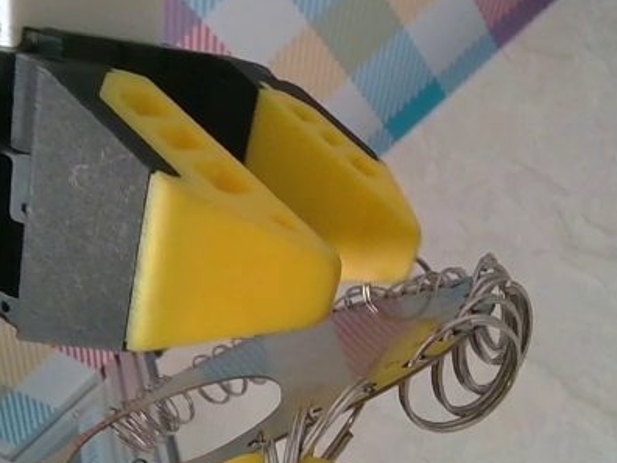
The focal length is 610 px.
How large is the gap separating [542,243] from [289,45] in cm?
35.4

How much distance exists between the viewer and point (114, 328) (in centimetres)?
11.4

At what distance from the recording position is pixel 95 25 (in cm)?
16.3

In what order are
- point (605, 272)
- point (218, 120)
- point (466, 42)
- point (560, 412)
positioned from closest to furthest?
point (218, 120) < point (560, 412) < point (605, 272) < point (466, 42)

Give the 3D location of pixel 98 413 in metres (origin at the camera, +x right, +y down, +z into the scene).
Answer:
(-0.278, 0.242, 0.783)

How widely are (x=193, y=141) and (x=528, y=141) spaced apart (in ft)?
1.873

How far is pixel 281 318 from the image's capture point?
0.382 ft

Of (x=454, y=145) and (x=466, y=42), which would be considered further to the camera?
(x=466, y=42)

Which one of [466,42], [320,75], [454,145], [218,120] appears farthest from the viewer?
[466,42]

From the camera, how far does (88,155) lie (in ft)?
0.361

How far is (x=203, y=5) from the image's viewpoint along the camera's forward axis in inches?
25.48

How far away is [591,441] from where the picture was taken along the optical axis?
438 mm

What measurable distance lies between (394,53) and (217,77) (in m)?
0.626

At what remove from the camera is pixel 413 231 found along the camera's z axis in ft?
0.509

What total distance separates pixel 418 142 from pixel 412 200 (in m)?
0.086

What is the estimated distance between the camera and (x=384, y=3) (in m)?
0.728

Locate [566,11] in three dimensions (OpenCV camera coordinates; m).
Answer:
(0.288, -0.246, 0.715)

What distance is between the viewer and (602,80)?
0.627 meters

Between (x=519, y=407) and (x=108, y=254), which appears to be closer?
(x=108, y=254)

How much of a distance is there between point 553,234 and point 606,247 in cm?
4.8

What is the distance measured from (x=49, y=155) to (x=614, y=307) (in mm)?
475

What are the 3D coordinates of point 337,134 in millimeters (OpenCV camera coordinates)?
(8, -28, 178)

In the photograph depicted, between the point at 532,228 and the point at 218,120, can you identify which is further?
the point at 532,228
